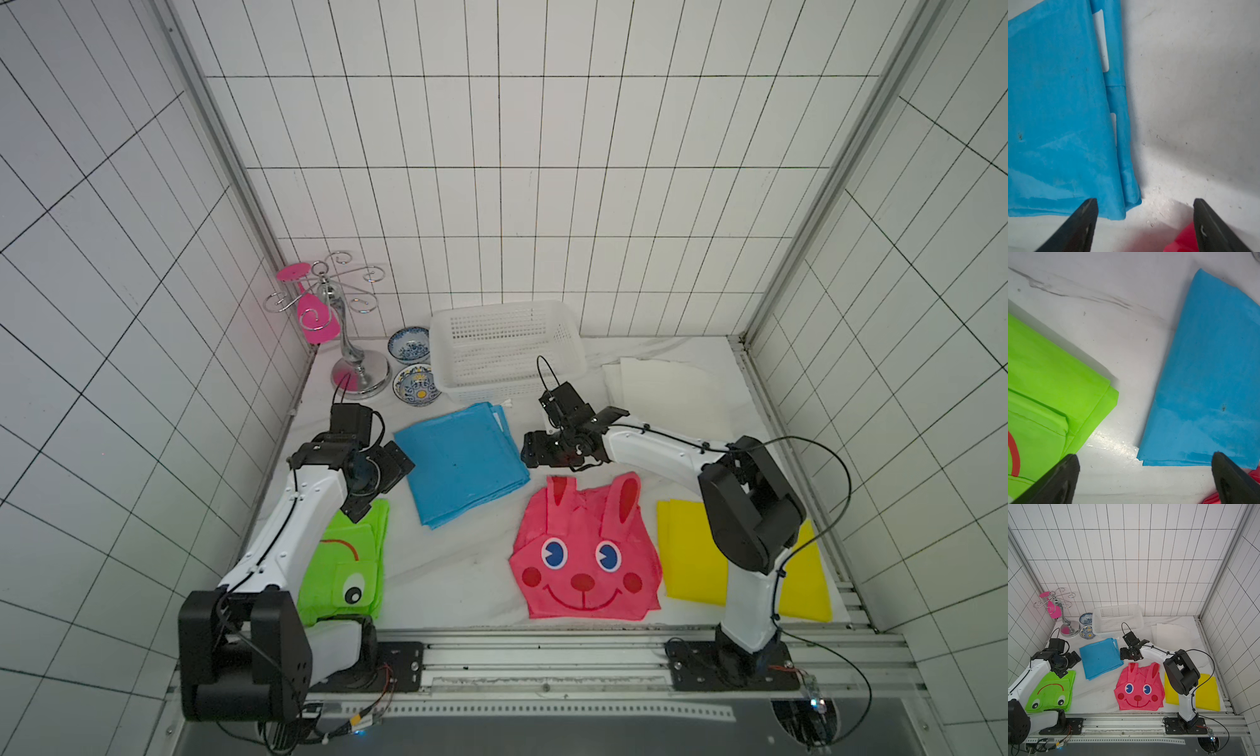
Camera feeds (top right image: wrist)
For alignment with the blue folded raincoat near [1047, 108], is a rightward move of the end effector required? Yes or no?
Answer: No.
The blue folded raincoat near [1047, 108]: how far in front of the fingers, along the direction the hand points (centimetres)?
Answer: ~8.4 cm.
